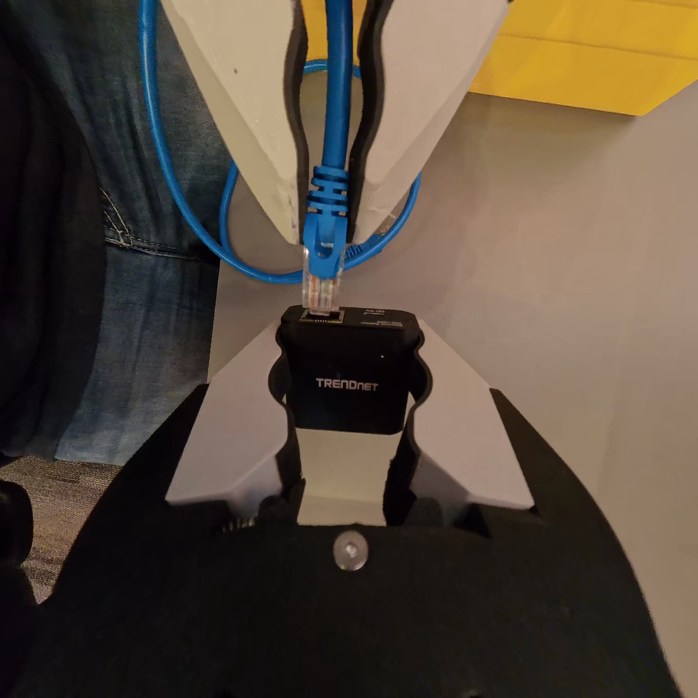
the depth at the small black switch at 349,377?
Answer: 116 mm
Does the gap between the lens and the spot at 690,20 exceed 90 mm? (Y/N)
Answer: Y
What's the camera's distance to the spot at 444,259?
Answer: 235 mm
